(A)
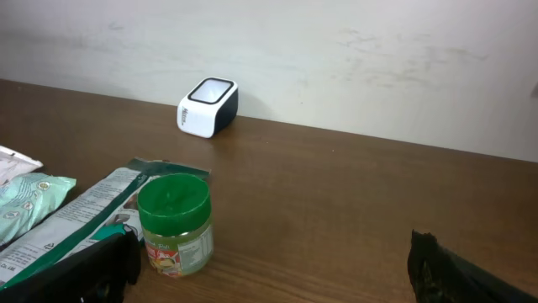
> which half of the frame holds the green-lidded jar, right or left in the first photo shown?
Left
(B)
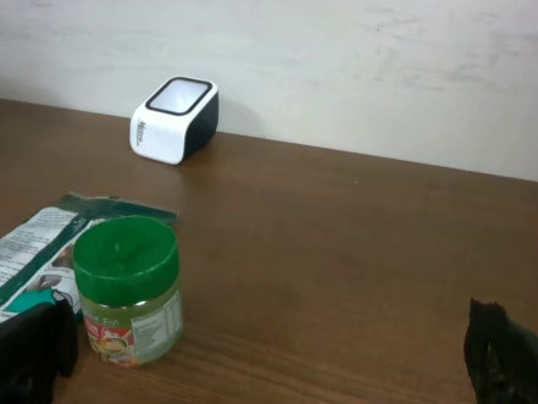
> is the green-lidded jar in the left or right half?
Left
